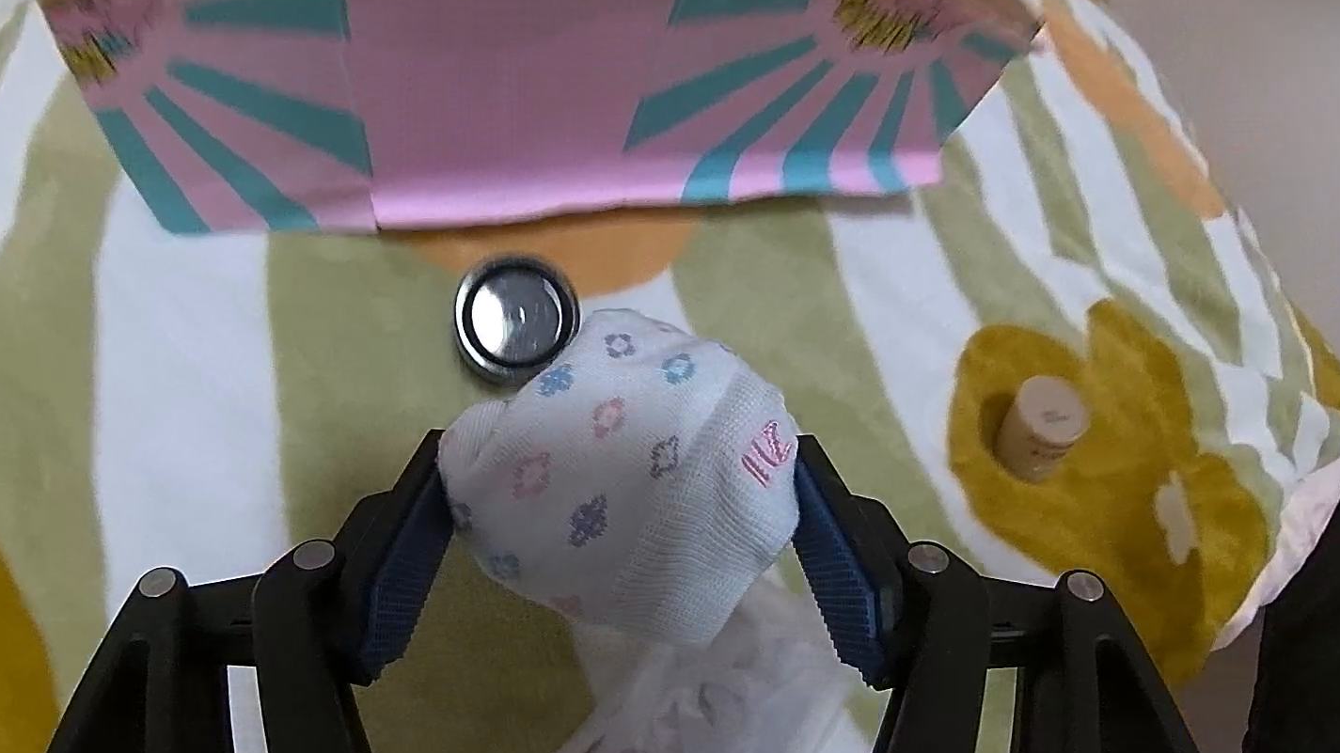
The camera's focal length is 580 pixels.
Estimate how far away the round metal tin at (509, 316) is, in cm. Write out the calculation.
True span ~ 4.2 cm
Edge pixels: (459, 356), (563, 275)
Span in the image = sqrt((563 - 459)**2 + (356 - 275)**2) = 132 px
Depth = focal length * true span / span in the image = 580 * 4.2 / 132 = 18.5 cm
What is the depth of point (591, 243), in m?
0.204
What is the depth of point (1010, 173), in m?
0.288
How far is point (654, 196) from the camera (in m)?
0.205
